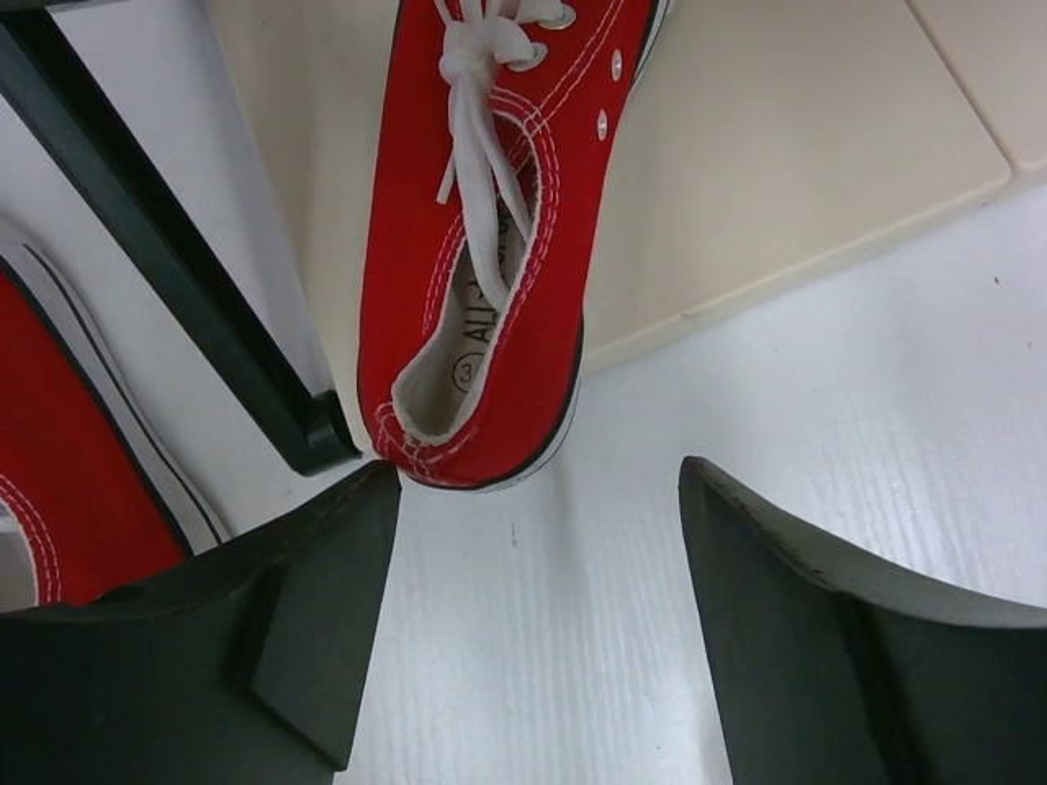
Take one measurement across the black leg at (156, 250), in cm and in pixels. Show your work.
True size ~ 2.1 cm
Opposite edges: (135, 267), (192, 224)
Apparent size = sqrt((192 - 135)**2 + (267 - 224)**2) = 71 px
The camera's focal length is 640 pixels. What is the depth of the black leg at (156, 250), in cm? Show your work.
Distance = focal length * true size / apparent size = 640 * 2.1 / 71 = 18.9 cm
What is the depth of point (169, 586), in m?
0.077
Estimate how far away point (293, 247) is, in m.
0.223
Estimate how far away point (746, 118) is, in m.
0.211
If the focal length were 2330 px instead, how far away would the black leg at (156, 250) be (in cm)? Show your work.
Distance = focal length * true size / apparent size = 2330 * 2.1 / 71 = 68.9 cm
